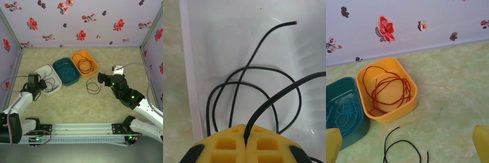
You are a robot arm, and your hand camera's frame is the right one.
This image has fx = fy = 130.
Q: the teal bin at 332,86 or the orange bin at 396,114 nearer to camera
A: The orange bin
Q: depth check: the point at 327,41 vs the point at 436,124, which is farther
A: The point at 327,41
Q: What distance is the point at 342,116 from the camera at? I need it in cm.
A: Roughly 45 cm
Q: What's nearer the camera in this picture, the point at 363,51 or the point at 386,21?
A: The point at 386,21
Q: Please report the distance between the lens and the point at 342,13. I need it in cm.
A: Roughly 53 cm
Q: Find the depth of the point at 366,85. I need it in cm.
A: Roughly 51 cm
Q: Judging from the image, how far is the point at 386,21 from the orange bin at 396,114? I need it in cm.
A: Roughly 39 cm
